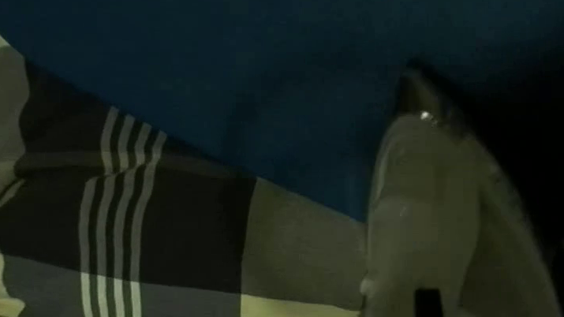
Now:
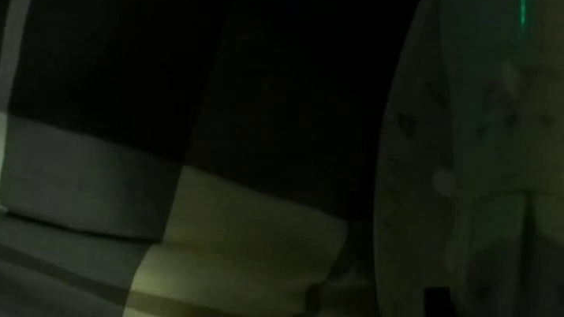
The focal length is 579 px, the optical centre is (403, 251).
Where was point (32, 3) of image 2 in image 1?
[142, 217]
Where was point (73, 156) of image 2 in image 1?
[177, 298]
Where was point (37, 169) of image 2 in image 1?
[159, 310]
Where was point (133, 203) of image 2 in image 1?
out of view
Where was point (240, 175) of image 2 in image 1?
[275, 290]
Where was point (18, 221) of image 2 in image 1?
out of view
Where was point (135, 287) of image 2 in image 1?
out of view
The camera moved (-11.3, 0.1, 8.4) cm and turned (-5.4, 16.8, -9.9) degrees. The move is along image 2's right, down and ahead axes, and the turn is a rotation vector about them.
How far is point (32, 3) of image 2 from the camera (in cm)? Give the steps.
In image 1: (142, 217)
Lens distortion: small
Corrected for the turn = (142, 217) rotated by (5.4, -16.8, 9.9) degrees = (-89, 77)
Shift in x = -89 - 32 = -121 px
Pixels from centre = -89 - 403 = -492 px
Depth = (focal length × move right - pixels from centre × move ahead) / shift = (579 × (-11.3) - (-492) × 8.4) / (-121) = (-6542.7 - (-4132.8)) / (-121) = -2409.9 / (-121) = 19.9 cm
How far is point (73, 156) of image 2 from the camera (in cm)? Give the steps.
In image 1: (177, 298)
Lens distortion: small
Corrected for the turn = (177, 298) rotated by (5.4, -16.8, 9.9) degrees = (-51, 183)
Shift in x = -51 - 73 = -124 px
Pixels from centre = -51 - 403 = -454 px
Depth = (focal length × move right - pixels from centre × move ahead) / shift = (579 × (-11.3) - (-454) × 8.4) / (-124) = (-6542.7 - (-3813.6)) / (-124) = -2729.1 / (-124) = 22.0 cm
